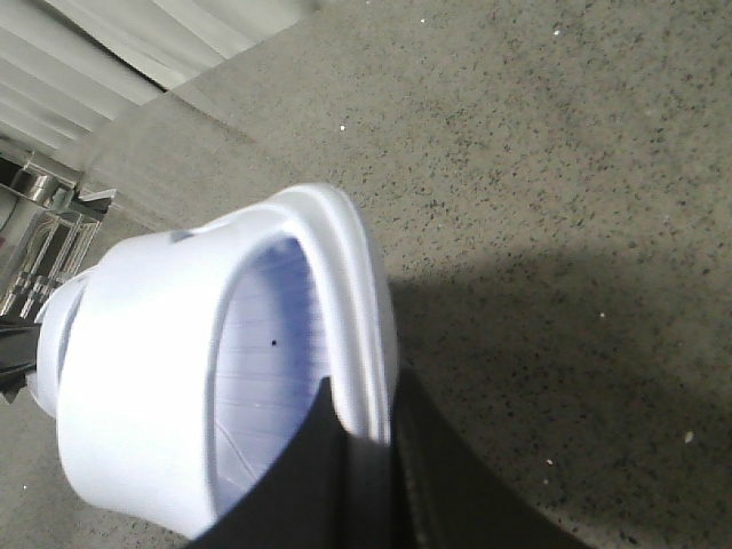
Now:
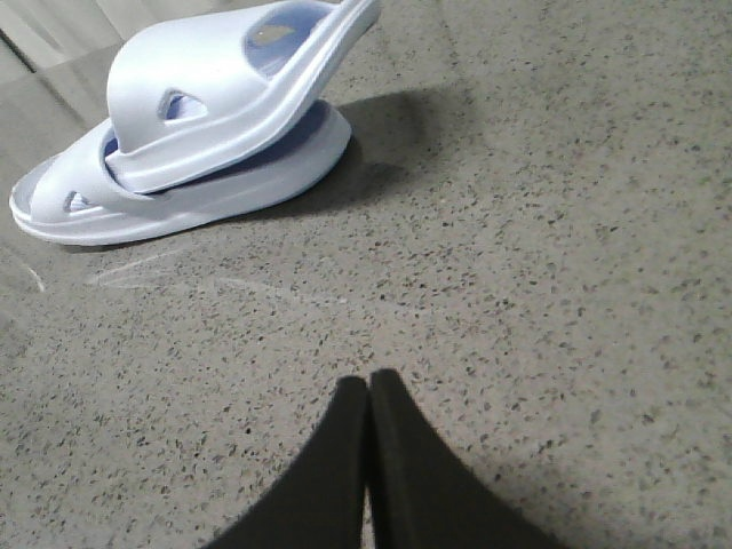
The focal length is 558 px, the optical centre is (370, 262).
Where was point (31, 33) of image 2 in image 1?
[154, 67]
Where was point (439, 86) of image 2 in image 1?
[527, 253]
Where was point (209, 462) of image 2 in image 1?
out of view
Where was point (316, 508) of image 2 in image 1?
on the gripper
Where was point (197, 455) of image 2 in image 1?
out of view
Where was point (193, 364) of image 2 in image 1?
out of view
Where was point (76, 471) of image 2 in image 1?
out of view
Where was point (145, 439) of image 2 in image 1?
out of view
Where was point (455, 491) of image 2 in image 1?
on the gripper
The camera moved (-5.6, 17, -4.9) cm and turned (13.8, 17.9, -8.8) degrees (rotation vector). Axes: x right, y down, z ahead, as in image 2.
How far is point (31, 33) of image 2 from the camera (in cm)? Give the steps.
Same point in image 1: (154, 67)
Lens distortion: small
Corrected for the turn = (154, 67) rotated by (-13.8, -17.9, 8.8) degrees = (-29, 140)
Shift in y = 140 - 33 = 107 px
Pixels from centre = 140 - 262 = -122 px
Depth = (focal length · move down - pixels from centre · move ahead) / shift = (558 · 17 - (-122) · (-4.9)) / 107 = (9486 - 597.8) / 107 = 8888.2 / 107 = 83.1 cm
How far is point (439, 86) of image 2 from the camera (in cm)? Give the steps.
Same point in image 1: (527, 253)
Lens distortion: small
Corrected for the turn = (527, 253) rotated by (-13.8, -17.9, 8.8) degrees = (340, 399)
Shift in y = 399 - 86 = 313 px
Pixels from centre = 399 - 262 = 137 px
Depth = (focal length · move down - pixels from centre · move ahead) / shift = (558 · 17 - 137 · (-4.9)) / 313 = (9486 - (-671.3)) / 313 = 10157.3 / 313 = 32.5 cm
